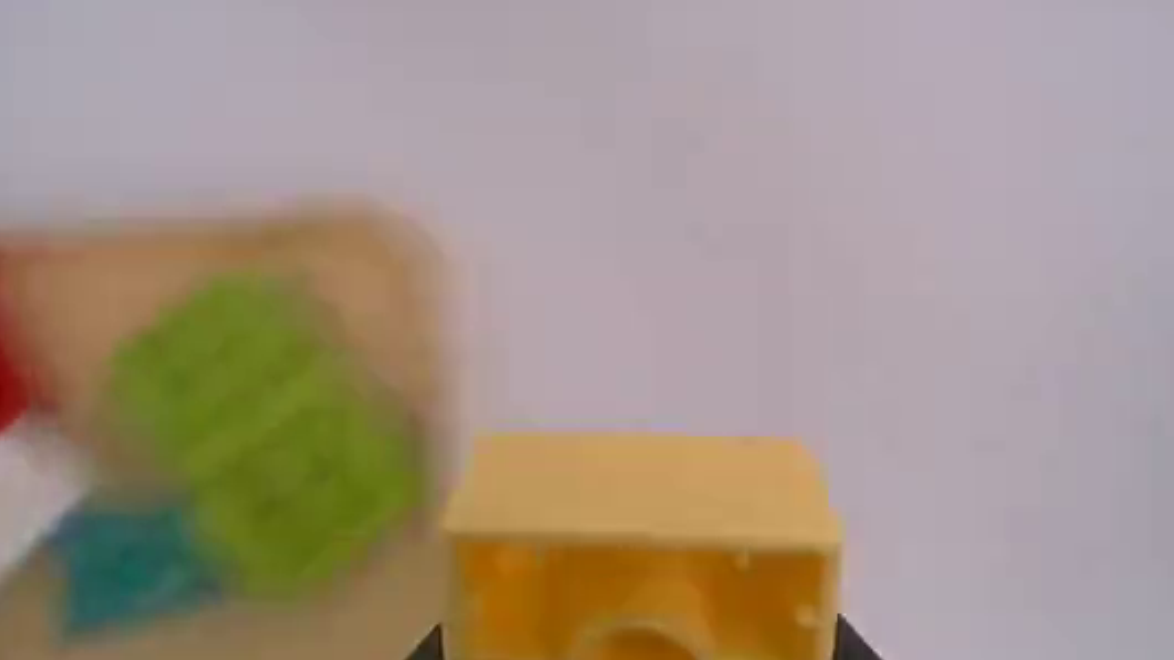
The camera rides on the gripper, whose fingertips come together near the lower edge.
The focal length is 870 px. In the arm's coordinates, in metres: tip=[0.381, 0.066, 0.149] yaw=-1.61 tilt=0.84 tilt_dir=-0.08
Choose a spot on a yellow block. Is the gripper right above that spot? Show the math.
Yellow block: at (643, 492)
Going straight down, the gripper lands at: (639, 652)
Error right in the picture: about -0.001 m
Error up in the picture: about 0.014 m
Picture right, in the arm's axes = (cos(yaw), sin(yaw)) = (cos(-1.61), sin(-1.61)) = (-0.039, -0.999)
Picture up, in the arm's axes = (-sin(yaw), cos(yaw)) = (0.999, -0.039)
Move = error right * picture right + error up * picture up = -0.001 * (-0.039, -0.999) + 0.014 * (0.999, -0.039) = (0.014, 0.000) m
Target = tip + move = (0.381, 0.066) + (0.014, 0.000) = (0.395, 0.066) m
Length of the move = sqrt(0.014^2 + 0.000^2) = 0.014 m
Lined up (within 0.02 m)? 0.014 < 0.02, so yes
